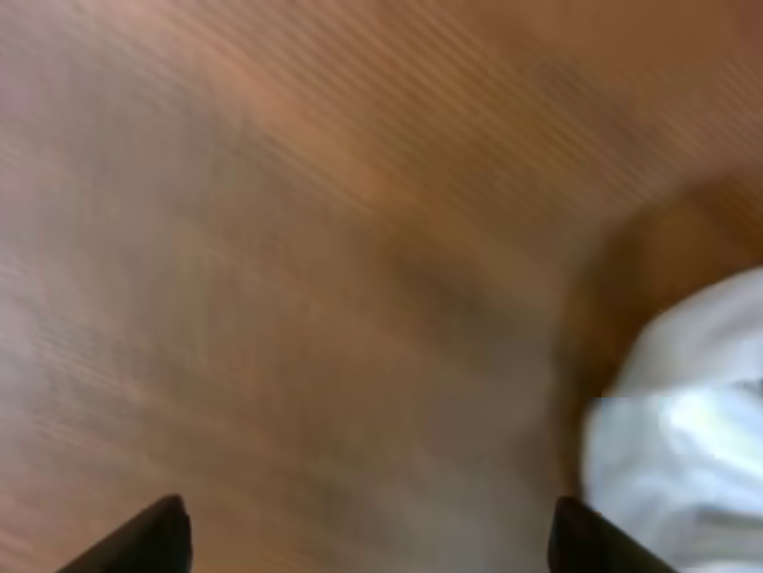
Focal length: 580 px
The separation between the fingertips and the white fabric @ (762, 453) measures 13.0 centimeters.
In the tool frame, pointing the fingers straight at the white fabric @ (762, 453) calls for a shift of 11.1 centimeters right and 3.3 centimeters down.
